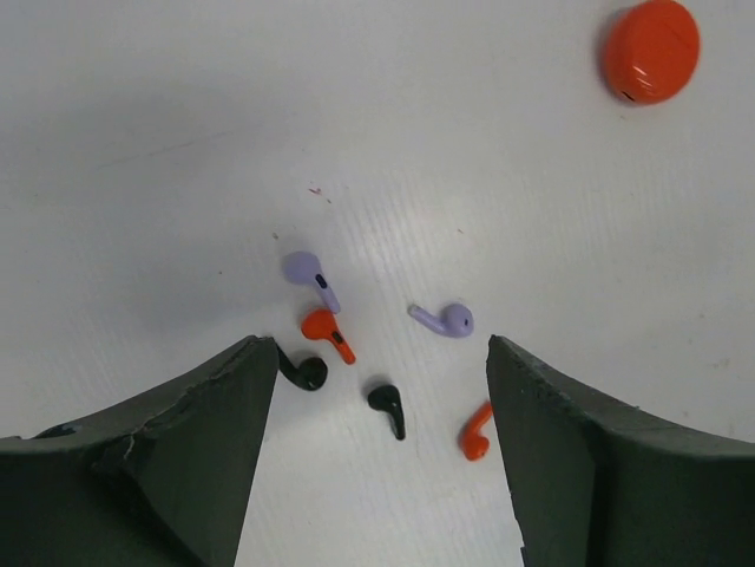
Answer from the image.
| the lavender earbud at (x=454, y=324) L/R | right |
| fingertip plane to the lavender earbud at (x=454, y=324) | 5.5 cm |
